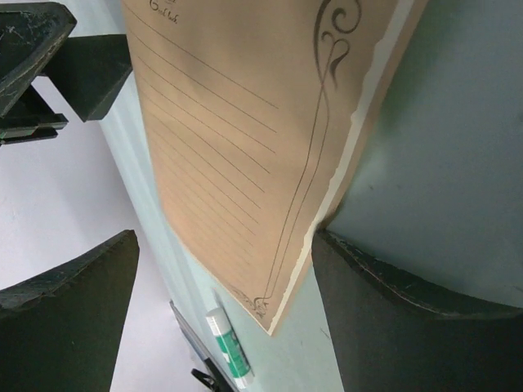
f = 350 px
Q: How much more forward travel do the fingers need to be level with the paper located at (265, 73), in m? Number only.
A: 0.032
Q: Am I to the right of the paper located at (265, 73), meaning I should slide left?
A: No
